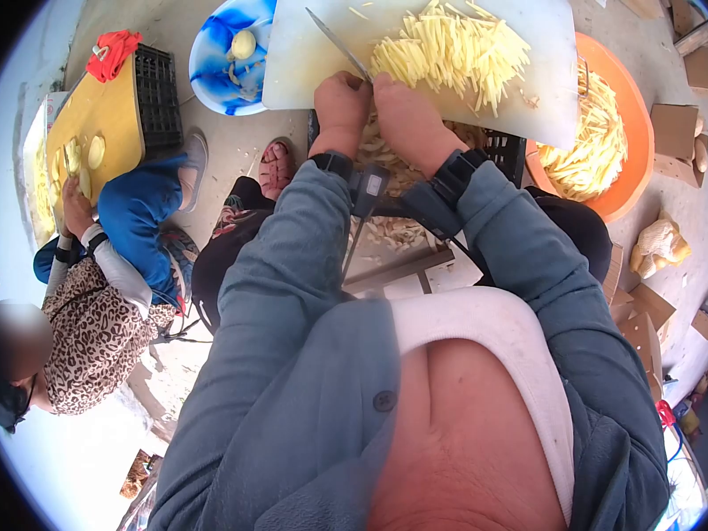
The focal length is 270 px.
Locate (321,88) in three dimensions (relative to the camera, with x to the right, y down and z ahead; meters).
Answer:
(-0.047, -0.233, 0.303)

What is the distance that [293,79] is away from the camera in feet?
1.155

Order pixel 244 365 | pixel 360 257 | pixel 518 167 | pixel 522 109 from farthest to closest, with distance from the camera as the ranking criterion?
pixel 360 257
pixel 518 167
pixel 522 109
pixel 244 365

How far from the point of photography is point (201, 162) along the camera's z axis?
64.9 cm

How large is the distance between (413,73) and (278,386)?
41.9 centimetres

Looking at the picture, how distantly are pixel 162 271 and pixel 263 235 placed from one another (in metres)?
0.434

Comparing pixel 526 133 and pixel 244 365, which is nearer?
pixel 244 365

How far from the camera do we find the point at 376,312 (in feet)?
0.713

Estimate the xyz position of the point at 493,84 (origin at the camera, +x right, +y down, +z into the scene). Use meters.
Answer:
(0.214, -0.286, 0.315)

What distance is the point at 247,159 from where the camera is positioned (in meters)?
0.676

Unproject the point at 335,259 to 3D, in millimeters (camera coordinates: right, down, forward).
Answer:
(-19, -6, 285)

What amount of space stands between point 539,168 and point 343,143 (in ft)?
1.396

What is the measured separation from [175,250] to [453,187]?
2.539 ft

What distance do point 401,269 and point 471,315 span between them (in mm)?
551

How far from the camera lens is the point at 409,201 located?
0.258 meters

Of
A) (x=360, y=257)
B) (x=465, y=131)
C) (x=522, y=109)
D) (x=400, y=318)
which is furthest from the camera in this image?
(x=360, y=257)

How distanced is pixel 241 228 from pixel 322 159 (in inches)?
5.15

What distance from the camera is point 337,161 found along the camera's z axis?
0.950 ft

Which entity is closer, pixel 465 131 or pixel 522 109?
pixel 522 109

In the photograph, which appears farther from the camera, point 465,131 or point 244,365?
point 465,131

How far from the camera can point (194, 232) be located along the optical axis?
0.746 meters

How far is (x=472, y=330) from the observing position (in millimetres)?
182

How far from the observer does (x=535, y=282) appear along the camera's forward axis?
0.744ft
